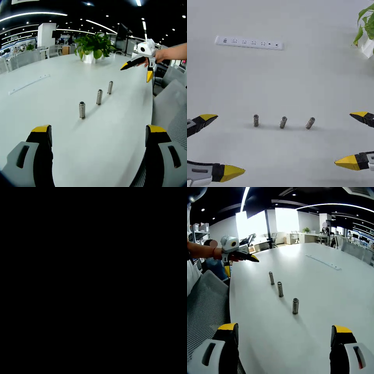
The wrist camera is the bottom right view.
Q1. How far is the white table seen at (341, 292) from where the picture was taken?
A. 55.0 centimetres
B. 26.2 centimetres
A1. B. 26.2 centimetres

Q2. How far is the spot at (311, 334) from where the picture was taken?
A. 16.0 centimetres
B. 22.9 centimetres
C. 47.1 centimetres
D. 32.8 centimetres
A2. A. 16.0 centimetres

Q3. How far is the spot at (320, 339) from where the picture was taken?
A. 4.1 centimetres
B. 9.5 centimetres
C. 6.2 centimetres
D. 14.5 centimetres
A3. D. 14.5 centimetres

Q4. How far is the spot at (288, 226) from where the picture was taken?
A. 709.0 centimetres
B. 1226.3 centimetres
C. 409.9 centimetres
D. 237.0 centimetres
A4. C. 409.9 centimetres

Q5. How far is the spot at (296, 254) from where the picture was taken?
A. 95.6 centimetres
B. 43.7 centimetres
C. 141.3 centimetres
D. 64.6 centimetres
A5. D. 64.6 centimetres

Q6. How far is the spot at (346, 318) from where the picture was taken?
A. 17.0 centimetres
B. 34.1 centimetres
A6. A. 17.0 centimetres

